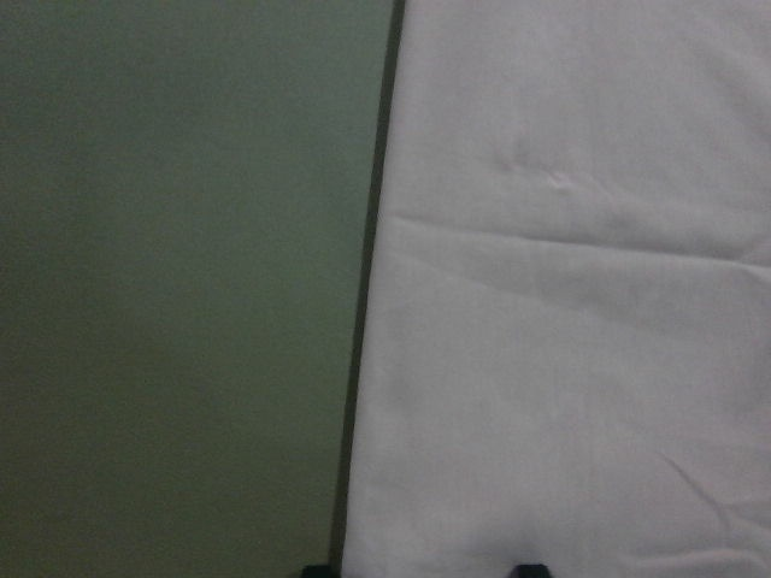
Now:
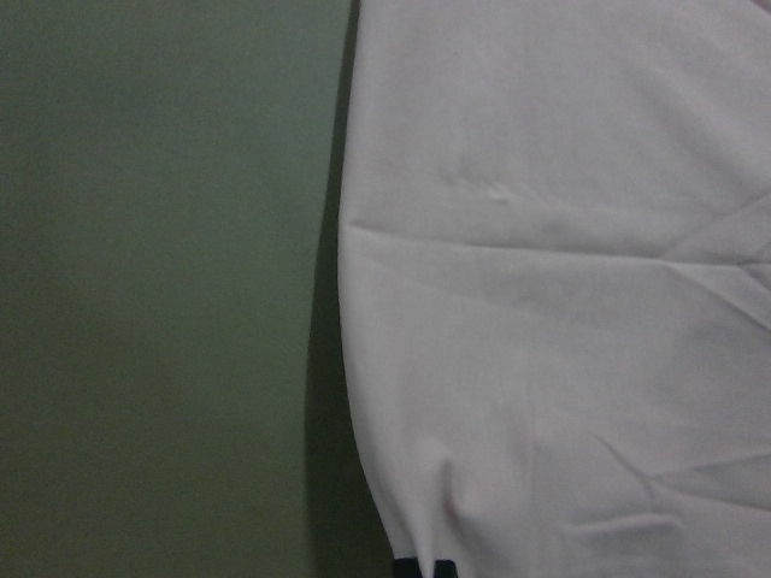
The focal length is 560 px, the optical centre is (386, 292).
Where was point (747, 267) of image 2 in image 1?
out of view
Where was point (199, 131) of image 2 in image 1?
[246, 121]
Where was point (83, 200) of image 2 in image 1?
[125, 194]
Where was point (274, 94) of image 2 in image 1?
[324, 82]
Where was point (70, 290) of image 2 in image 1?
[112, 290]
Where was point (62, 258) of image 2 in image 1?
[103, 255]
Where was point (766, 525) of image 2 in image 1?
out of view
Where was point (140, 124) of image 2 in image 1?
[184, 114]
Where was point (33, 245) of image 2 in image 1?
[73, 241]
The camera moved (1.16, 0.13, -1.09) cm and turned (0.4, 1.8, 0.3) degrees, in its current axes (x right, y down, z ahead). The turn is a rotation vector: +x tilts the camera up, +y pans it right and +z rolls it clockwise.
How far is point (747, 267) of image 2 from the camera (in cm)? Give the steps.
Match in image 1: out of view, so can't triangulate
Estimated depth ≈ 20.2 cm
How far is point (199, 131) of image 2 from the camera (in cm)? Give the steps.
Match in image 1: (246, 121)
Lens distortion: small
With the camera's turn undone = (246, 121) rotated by (-0.4, -1.8, -0.3) degrees = (227, 125)
Shift in x = 227 - 199 = 28 px
Pixels from centre = 227 - 386 = -159 px
Depth = (focal length · move right - pixels from centre · move ahead) / shift = (560 · 1.16 - (-159) · (-1.09)) / 28 = (649.6 - 173.31) / 28 = 476.29 / 28 = 17.0 cm
